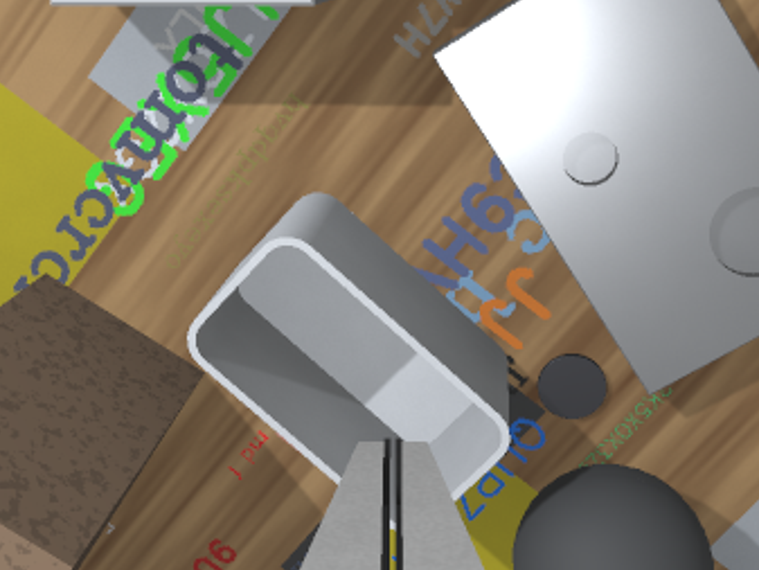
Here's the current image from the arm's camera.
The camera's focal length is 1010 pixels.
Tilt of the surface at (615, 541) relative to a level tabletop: 47 deg
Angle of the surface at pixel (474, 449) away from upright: 0 deg
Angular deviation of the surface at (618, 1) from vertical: 90 deg
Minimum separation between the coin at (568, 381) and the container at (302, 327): 10 millimeters
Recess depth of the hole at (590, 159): 5 millimeters
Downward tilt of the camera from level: 70 deg
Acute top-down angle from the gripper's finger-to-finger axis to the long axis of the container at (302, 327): 42 deg
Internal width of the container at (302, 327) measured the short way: 41 millimeters
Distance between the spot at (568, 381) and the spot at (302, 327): 82 millimeters
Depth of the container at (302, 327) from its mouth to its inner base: 45 millimeters
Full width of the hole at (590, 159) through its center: 15 millimeters
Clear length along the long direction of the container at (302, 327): 79 millimeters
